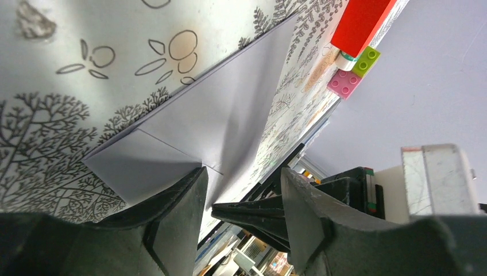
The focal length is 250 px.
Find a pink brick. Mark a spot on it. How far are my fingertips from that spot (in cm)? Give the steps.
Where the fingertips would meet: pixel (241, 171), depth ~ 14.9 cm
Pink brick: pixel (346, 80), depth ~ 32.8 cm
Ahead = object depth - fingertip depth = 32.8 - 14.9 = 17.9 cm
Right of the fingertips ~ 13.7 cm
Down from the fingertips ~ -9.8 cm
Total distance = sqrt(ahead**2 + right**2 + down**2) = sqrt(17.9**2 + 13.7**2 + (-9.8)**2) = 24.6 cm
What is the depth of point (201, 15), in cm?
7.1
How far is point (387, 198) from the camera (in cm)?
16.1
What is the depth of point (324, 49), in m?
0.204
